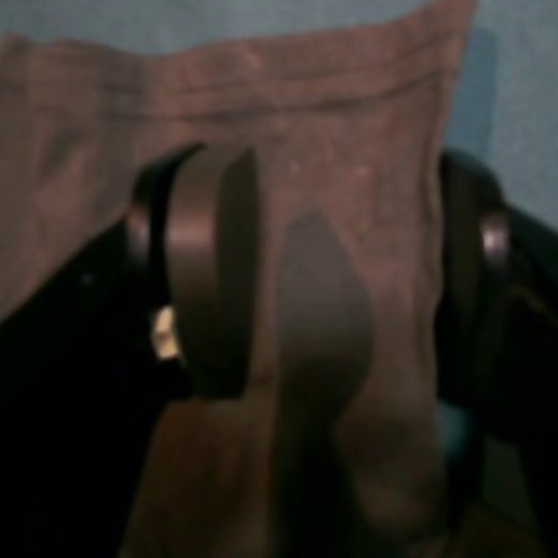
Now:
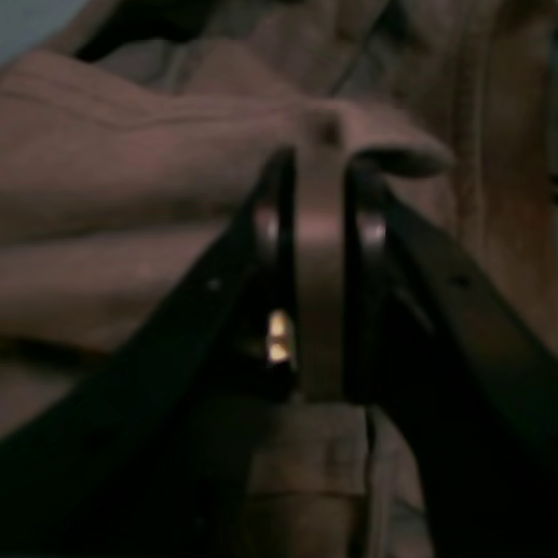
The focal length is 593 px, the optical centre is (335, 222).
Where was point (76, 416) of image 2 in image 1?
on the gripper
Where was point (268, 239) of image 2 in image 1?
on the gripper
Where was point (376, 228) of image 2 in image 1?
on the gripper
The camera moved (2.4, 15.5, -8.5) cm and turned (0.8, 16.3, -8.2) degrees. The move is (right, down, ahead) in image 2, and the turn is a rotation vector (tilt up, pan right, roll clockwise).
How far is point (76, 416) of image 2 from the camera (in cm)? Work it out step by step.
In image 1: it moves with the camera, so can't triangulate
Estimated depth ~ 6.1 cm
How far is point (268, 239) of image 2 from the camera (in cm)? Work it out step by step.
In image 1: it moves with the camera, so can't triangulate
Estimated depth ~ 9.2 cm
